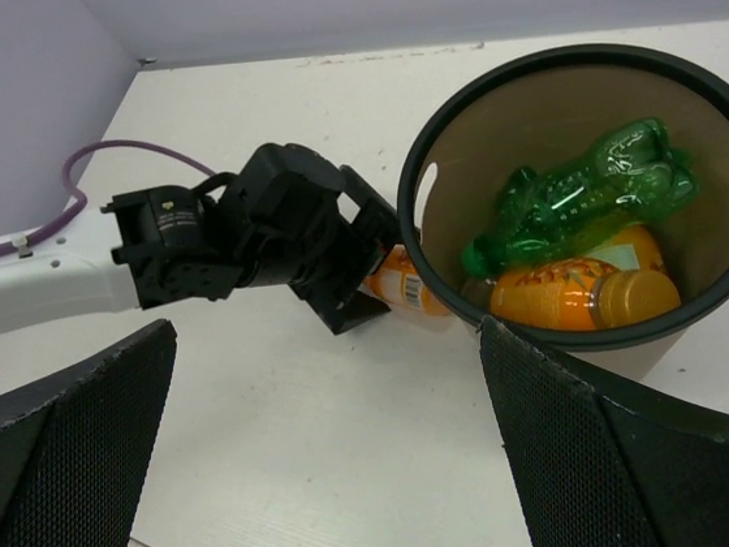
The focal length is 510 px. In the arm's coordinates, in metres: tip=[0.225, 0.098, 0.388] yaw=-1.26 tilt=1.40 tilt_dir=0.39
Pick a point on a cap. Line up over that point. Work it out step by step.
Cap: pixel (633, 296)
Going straight down, the gripper lands at: (496, 463)
Gap right in the picture: about 0.107 m
Gap up in the picture: about 0.056 m
Picture right, in the arm's axes = (cos(yaw), sin(yaw)) = (cos(-1.26), sin(-1.26)) = (0.306, -0.952)
Picture up, in the arm's axes = (-sin(yaw), cos(yaw)) = (0.952, 0.306)
Move = gap right * picture right + gap up * picture up = 0.107 * (0.306, -0.952) + 0.056 * (0.952, 0.306) = (0.086, -0.085) m
Goal = tip + move = (0.225, 0.098) + (0.086, -0.085) = (0.311, 0.013) m
Length of the move = sqrt(0.086^2 + (-0.085)^2) = 0.121 m
Already lined up (within 0.02 m)? 0.121 >= 0.02, so no
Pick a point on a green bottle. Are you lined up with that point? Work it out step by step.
Green bottle: pixel (555, 215)
Going straight down, the gripper lands at: (496, 463)
Gap right in the picture: about 0.080 m
Gap up in the picture: about 0.125 m
Picture right, in the arm's axes = (cos(yaw), sin(yaw)) = (cos(-1.26), sin(-1.26)) = (0.306, -0.952)
Picture up, in the arm's axes = (-sin(yaw), cos(yaw)) = (0.952, 0.306)
Move = gap right * picture right + gap up * picture up = 0.080 * (0.306, -0.952) + 0.125 * (0.952, 0.306) = (0.143, -0.038) m
Goal = tip + move = (0.225, 0.098) + (0.143, -0.038) = (0.368, 0.060) m
Length of the move = sqrt(0.143^2 + (-0.038)^2) = 0.148 m
Lined up (within 0.02 m)? 0.148 >= 0.02, so no
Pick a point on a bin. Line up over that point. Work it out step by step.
Bin: pixel (535, 111)
Going straight down, the gripper lands at: (496, 463)
Gap right in the picture: about 0.083 m
Gap up in the picture: about 0.201 m
Picture right, in the arm's axes = (cos(yaw), sin(yaw)) = (cos(-1.26), sin(-1.26)) = (0.306, -0.952)
Picture up, in the arm's axes = (-sin(yaw), cos(yaw)) = (0.952, 0.306)
Move = gap right * picture right + gap up * picture up = 0.083 * (0.306, -0.952) + 0.201 * (0.952, 0.306) = (0.217, -0.018) m
Goal = tip + move = (0.225, 0.098) + (0.217, -0.018) = (0.442, 0.080) m
Length of the move = sqrt(0.217^2 + (-0.018)^2) = 0.218 m
Already lined up (within 0.02 m)? 0.218 >= 0.02, so no
